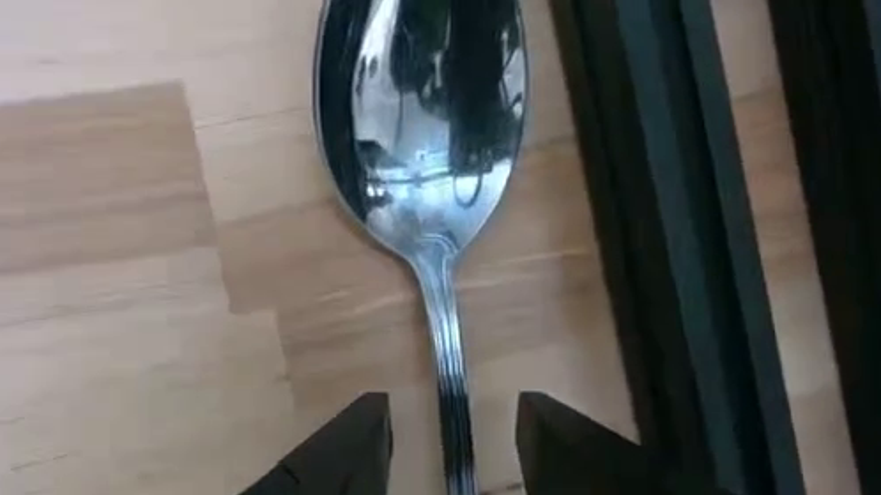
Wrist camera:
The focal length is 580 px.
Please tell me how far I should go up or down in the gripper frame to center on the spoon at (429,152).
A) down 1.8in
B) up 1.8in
B) up 1.8in
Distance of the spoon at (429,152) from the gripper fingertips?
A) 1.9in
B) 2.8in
A) 1.9in
